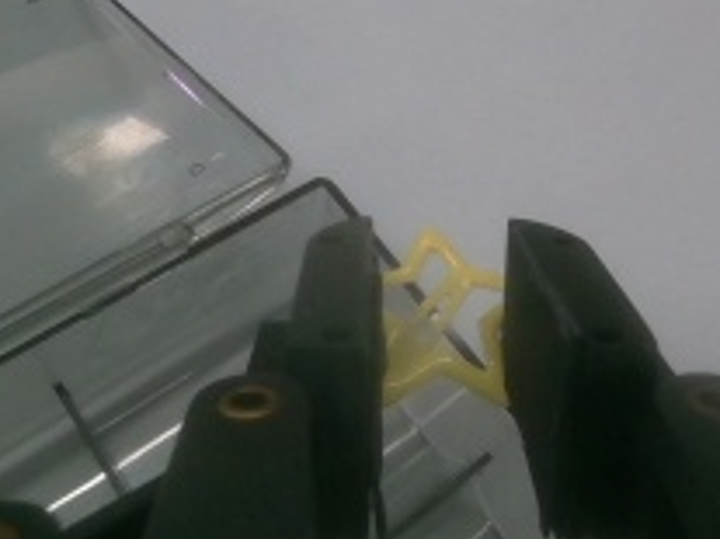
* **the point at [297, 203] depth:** 5.9 in.
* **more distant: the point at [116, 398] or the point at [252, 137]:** The point at [252, 137].
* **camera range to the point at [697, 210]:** 8.4 in.
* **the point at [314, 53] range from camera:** 8.6 in.
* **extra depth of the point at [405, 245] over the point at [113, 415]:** 1.2 in.
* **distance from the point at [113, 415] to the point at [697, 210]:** 6.5 in.
